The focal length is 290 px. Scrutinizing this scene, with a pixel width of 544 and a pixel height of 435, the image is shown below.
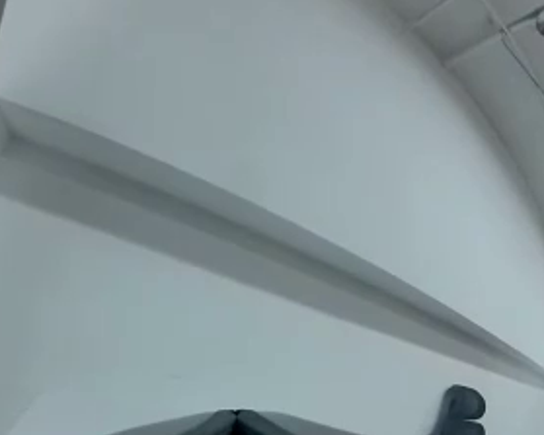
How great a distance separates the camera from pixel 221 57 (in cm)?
72.8

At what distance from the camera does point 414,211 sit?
1.005m

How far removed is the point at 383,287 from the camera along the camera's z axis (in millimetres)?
998

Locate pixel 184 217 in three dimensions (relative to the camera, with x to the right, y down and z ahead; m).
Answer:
(-0.227, -0.004, 0.747)

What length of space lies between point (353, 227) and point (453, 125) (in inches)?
44.12

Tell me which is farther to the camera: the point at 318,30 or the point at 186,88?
the point at 318,30

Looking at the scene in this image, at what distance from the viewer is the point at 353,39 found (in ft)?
3.734

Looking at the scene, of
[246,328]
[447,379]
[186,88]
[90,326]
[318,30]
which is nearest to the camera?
[90,326]

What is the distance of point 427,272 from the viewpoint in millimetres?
968

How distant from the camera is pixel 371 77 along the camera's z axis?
1108 mm

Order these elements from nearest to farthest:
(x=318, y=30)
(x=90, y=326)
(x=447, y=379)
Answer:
(x=90, y=326)
(x=318, y=30)
(x=447, y=379)

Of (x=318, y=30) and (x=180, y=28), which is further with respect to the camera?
(x=318, y=30)

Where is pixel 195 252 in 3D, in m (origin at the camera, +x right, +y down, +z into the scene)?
(-0.196, 0.088, 0.737)

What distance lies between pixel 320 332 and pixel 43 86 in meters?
0.959

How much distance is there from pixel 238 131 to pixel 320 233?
12.39 inches

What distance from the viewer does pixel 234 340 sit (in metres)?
0.720

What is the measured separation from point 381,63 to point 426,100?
1.063 feet

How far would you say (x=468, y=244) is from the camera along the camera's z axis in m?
1.215

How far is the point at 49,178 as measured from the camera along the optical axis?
59.5 cm

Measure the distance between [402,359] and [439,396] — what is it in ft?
1.265

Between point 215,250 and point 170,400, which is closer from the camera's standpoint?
point 170,400

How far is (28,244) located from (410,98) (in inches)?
57.95

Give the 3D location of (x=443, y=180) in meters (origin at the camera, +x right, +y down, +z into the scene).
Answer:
(0.732, -0.175, 1.207)
